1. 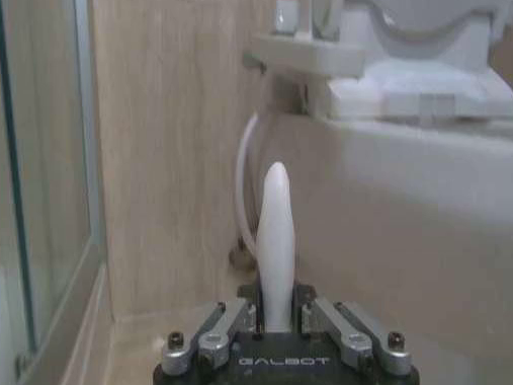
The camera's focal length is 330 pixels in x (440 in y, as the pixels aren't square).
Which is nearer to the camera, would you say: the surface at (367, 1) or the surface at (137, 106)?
The surface at (367, 1).
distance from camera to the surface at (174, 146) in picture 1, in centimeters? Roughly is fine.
80 cm.
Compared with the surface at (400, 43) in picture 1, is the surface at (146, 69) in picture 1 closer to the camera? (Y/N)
N.
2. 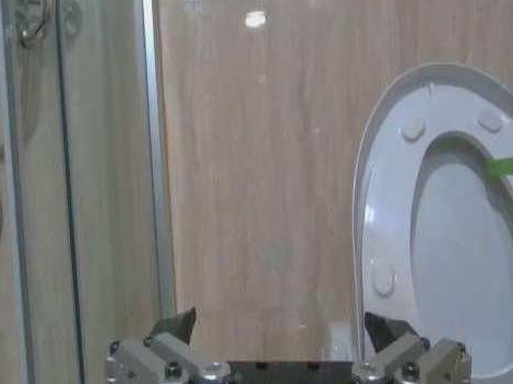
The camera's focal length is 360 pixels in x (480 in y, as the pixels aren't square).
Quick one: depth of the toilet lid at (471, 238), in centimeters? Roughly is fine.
62 cm.
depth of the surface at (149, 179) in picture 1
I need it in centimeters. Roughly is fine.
78 cm.
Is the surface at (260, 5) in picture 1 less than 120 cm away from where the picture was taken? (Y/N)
Y.
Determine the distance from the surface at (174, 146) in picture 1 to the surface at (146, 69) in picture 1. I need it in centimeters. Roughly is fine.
15 cm.
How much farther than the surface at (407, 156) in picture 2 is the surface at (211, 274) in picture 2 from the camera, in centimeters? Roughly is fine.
31 cm.
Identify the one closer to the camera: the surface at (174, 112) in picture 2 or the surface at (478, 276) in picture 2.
The surface at (478, 276) in picture 2.
